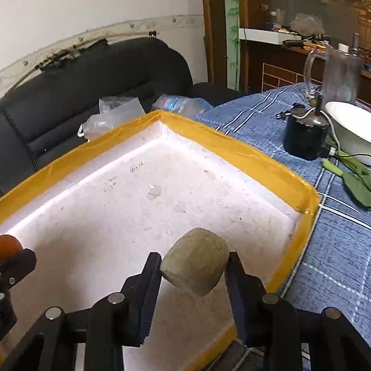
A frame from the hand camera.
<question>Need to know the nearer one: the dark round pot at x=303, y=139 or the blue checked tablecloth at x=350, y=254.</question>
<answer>the blue checked tablecloth</answer>
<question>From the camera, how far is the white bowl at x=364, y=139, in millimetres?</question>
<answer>about 200 millimetres</answer>
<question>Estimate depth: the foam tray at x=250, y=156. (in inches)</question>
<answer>about 8.1 inches</answer>
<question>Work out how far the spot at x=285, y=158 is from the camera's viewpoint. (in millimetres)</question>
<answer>about 253 millimetres</answer>
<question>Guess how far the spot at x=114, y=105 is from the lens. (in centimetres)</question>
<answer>about 64.7 centimetres</answer>
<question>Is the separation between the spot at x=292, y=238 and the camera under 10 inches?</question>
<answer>yes</answer>
